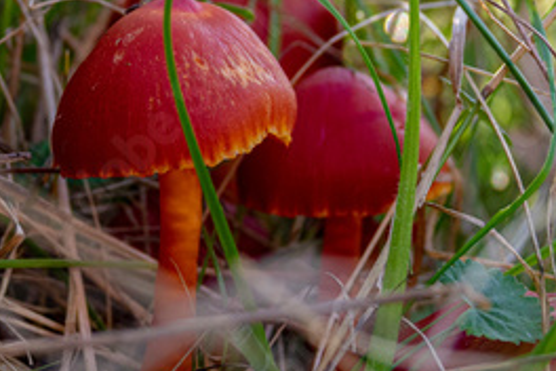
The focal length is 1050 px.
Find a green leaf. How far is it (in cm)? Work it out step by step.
Position in the image: (502, 308)
Opposite edges: (453, 266), (538, 340)
Span in the image = sqrt((538 - 453)^2 + (340 - 266)^2) = 113 px
Real span ≈ 1.7 cm
Distance from the camera = focal length * real span / span in the image = 1050 * 1.7 / 113 = 15.8 cm
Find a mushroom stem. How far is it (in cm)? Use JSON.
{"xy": [169, 310], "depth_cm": 17.9}
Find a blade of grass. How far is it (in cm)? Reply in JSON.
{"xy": [224, 230], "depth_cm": 14.8}
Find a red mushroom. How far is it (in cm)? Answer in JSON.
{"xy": [154, 142], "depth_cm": 15.8}
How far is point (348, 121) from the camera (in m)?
0.19
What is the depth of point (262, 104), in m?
0.16
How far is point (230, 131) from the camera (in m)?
0.16
